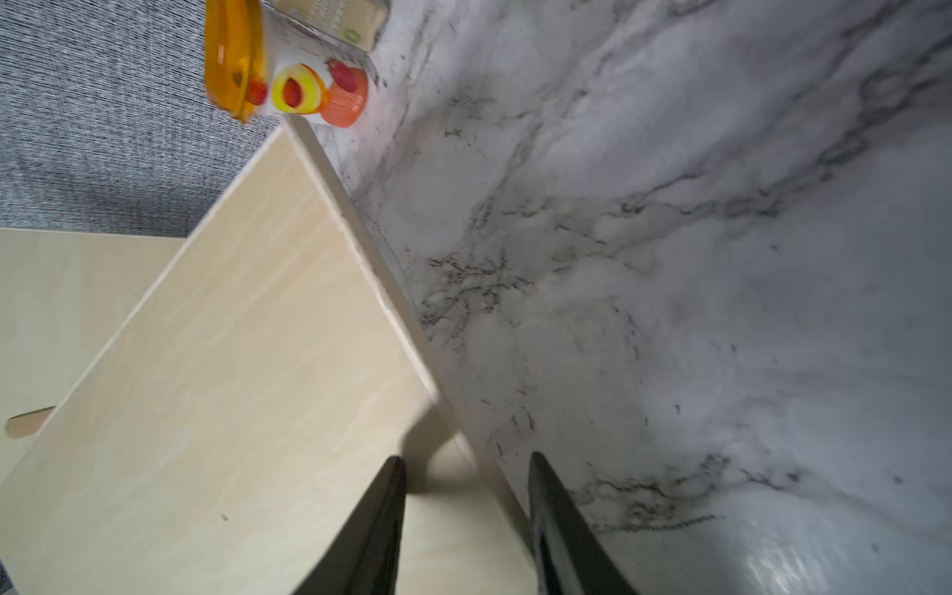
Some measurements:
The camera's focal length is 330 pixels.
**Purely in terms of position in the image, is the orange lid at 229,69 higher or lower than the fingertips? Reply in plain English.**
The orange lid at 229,69 is higher in the image.

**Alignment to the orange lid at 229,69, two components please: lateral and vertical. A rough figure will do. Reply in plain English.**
Move 178mm left and 114mm up.

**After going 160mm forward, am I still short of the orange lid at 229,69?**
yes

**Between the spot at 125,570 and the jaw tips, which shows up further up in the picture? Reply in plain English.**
In the picture, the jaw tips appear further up.

